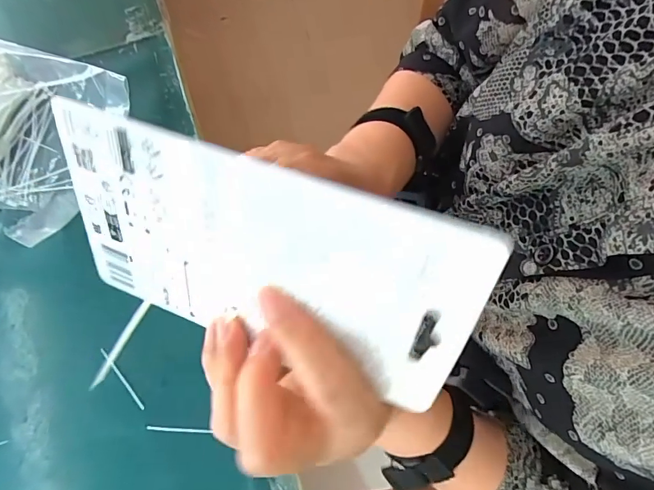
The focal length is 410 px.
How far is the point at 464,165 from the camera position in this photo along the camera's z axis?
282 mm

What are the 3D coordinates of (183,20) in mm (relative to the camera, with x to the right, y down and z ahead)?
(-634, -994, 1812)

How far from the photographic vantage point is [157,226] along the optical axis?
17.9cm

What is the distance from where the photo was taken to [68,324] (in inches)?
14.69

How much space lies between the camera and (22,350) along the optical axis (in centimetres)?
36.5

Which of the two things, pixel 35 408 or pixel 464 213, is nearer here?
pixel 464 213

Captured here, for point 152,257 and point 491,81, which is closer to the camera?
point 152,257

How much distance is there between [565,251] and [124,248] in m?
0.225

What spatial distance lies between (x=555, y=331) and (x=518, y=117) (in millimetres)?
122

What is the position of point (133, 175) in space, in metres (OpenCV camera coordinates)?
(-0.079, -0.028, 0.167)

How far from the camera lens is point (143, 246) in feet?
0.626

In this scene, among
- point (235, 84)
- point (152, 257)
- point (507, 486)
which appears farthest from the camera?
point (235, 84)

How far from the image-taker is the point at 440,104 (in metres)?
0.326

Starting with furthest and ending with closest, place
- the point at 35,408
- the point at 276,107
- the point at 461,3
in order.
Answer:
the point at 276,107 > the point at 35,408 > the point at 461,3

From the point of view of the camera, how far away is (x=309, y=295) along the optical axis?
163 mm

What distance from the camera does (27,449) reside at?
346mm

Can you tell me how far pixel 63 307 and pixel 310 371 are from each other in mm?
323

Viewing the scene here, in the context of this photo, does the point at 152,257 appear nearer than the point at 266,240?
No

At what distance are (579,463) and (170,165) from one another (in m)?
0.284

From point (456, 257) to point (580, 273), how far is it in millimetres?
124

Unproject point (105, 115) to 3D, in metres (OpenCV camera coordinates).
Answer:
(-0.085, -0.049, 0.156)

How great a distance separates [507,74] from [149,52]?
0.389 metres

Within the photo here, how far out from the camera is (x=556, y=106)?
0.205 m
